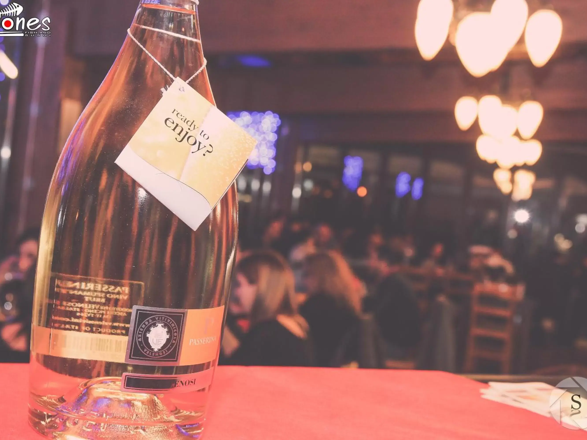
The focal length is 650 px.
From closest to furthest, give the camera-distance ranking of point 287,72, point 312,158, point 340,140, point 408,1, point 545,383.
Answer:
point 545,383, point 408,1, point 287,72, point 340,140, point 312,158

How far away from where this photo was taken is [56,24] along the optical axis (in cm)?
539

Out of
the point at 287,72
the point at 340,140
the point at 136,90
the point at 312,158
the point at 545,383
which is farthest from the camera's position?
the point at 312,158

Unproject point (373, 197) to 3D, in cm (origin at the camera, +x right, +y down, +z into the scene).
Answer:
(157, -44, 1269)

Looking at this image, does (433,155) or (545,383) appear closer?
(545,383)

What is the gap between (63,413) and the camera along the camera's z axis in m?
0.40

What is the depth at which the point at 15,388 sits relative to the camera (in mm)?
447

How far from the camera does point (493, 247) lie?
11814mm

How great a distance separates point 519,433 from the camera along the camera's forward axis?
0.45 m

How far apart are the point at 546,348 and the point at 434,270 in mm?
1767

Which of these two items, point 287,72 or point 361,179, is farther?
point 361,179

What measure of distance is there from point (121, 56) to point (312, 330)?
335cm

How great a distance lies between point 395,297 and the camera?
484 centimetres

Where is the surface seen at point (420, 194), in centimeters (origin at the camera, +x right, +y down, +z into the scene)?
(247, -49, 1260)

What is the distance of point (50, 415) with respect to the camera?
387 mm

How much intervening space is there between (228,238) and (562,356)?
8238 millimetres

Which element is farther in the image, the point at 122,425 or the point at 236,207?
the point at 236,207

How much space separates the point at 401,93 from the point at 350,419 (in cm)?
723

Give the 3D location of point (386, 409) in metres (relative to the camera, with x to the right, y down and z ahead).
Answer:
(0.07, 0.14, 0.48)

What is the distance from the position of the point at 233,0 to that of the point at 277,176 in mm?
6043

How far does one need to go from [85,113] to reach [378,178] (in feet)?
40.8

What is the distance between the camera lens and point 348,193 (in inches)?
500

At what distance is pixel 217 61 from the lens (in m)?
6.16
